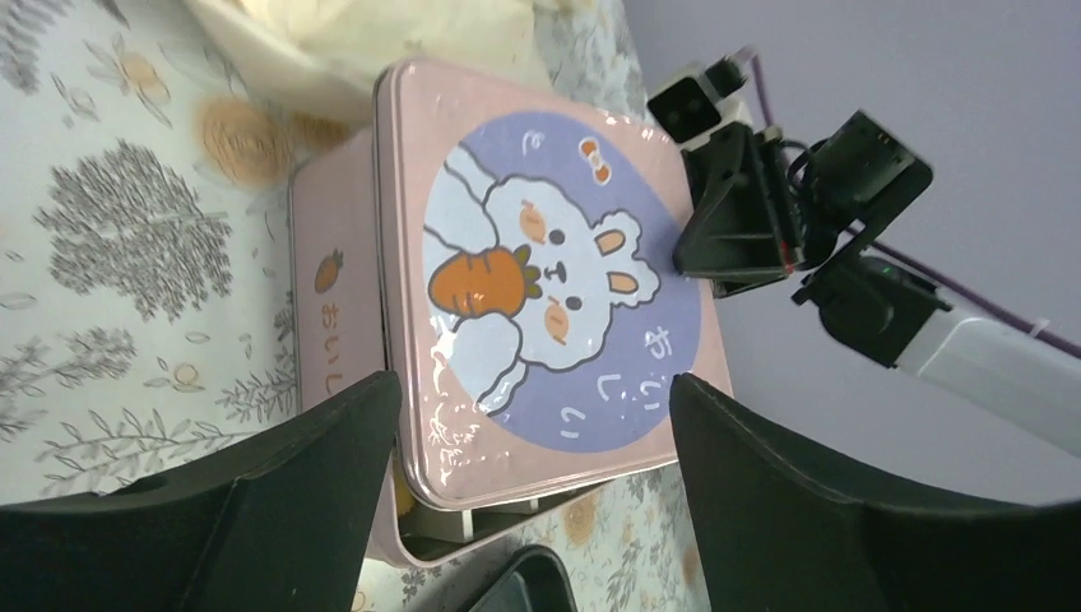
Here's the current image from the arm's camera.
> Quick check: the pink box wider than 10 cm? Yes or no?
yes
> Looking at this photo, what's the depth of the pink box?
23.8 cm
